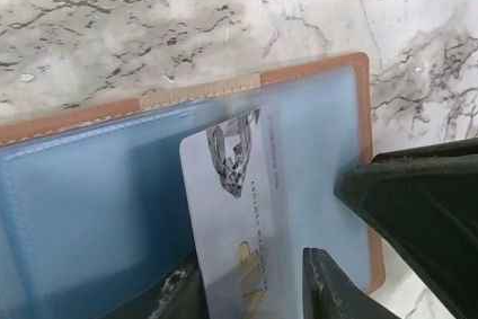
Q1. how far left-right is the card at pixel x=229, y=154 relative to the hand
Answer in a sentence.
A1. Relative to the jaws, the side-to-side position of the card is 8 mm to the left.

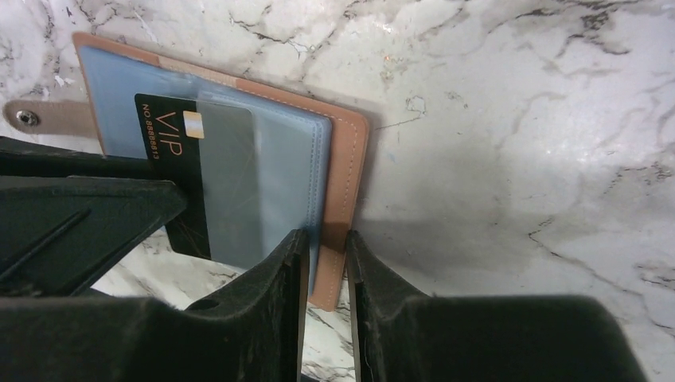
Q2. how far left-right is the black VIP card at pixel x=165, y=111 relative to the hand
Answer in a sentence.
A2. Relative to the jaws, the side-to-side position of the black VIP card is 67 mm to the left.

